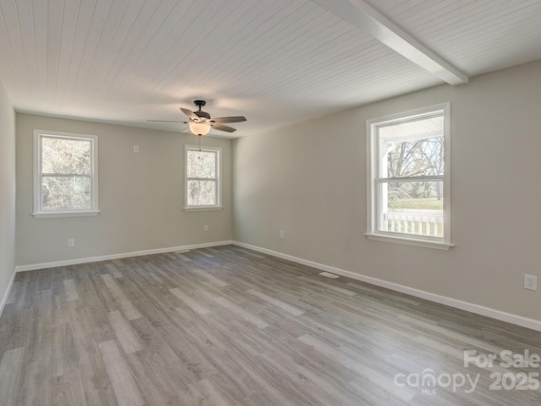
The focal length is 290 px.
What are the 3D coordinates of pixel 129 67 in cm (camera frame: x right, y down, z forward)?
(-137, -132, 274)

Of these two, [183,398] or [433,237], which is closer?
[183,398]

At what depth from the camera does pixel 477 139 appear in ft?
9.93

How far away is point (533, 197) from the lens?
2.71 m

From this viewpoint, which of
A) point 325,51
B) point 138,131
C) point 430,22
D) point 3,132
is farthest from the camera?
point 138,131

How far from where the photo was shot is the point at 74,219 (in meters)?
4.70

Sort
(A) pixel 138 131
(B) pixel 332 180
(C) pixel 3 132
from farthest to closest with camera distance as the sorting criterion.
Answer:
1. (A) pixel 138 131
2. (B) pixel 332 180
3. (C) pixel 3 132

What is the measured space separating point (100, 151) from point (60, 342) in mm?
3525

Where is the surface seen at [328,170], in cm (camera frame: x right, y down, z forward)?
(89, -50, 450)

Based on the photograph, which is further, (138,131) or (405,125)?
(138,131)

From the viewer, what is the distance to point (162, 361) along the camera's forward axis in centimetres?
209

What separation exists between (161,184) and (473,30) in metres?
5.09

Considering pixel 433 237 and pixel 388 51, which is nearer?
pixel 388 51

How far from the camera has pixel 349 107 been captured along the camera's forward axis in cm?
416

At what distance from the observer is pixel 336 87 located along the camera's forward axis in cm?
339

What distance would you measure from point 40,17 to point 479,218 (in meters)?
4.15

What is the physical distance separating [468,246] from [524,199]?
66cm

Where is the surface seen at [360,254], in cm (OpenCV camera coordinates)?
(125, 72, 409)

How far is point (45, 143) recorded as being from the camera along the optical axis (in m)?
4.48

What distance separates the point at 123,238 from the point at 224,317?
3299 mm

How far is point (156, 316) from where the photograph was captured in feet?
9.38

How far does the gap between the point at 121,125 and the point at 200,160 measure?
1.67m

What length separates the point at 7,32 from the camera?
211 centimetres
